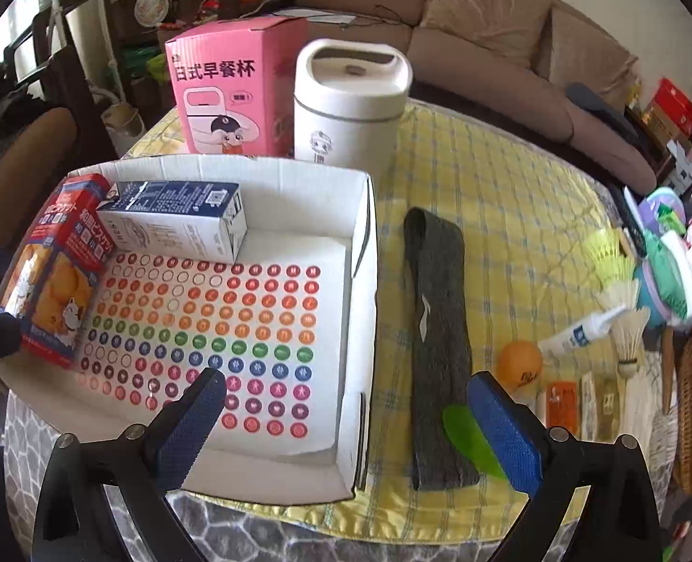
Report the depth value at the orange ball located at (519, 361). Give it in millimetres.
About 184 millimetres

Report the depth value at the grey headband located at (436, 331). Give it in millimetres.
About 211 millimetres

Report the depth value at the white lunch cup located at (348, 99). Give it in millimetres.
About 176 millimetres

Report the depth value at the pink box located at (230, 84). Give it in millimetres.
About 188 millimetres

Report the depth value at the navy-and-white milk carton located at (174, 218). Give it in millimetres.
About 178 millimetres

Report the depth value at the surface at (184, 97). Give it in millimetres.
About 199 millimetres

